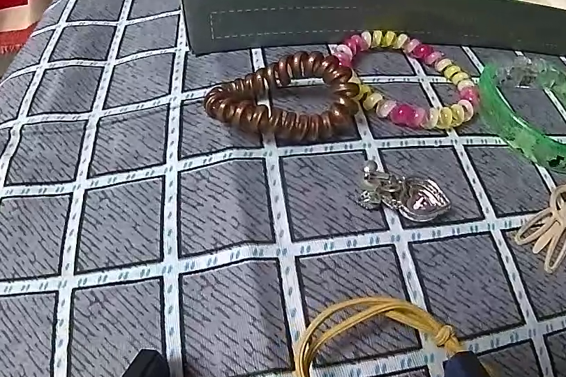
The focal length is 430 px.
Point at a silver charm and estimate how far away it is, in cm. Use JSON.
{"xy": [418, 200], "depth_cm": 15.0}
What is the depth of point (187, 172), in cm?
15.7
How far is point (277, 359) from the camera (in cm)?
12.2
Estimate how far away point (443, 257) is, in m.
0.143
